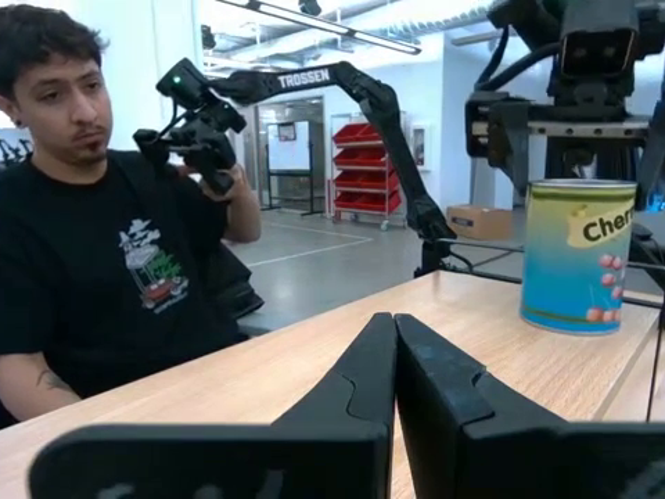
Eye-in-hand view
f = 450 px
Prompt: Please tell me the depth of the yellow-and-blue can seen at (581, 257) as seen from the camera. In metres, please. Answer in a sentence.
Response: Along the camera's viewing axis, the yellow-and-blue can seen at (581, 257) is 0.270 m out.

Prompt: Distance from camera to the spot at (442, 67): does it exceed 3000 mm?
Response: yes

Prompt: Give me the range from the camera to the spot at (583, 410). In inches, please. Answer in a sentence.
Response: Relative to the camera, the spot at (583, 410) sits at a depth of 8.0 in.

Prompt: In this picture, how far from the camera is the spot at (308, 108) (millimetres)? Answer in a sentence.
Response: Relative to the camera, the spot at (308, 108) sits at a depth of 4895 mm.

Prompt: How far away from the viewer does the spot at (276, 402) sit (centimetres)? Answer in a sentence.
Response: The spot at (276, 402) sits 22.8 cm from the camera.

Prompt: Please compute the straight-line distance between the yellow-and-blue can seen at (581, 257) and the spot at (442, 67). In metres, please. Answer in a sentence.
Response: The distance from the yellow-and-blue can seen at (581, 257) to the spot at (442, 67) is 5.058 m.

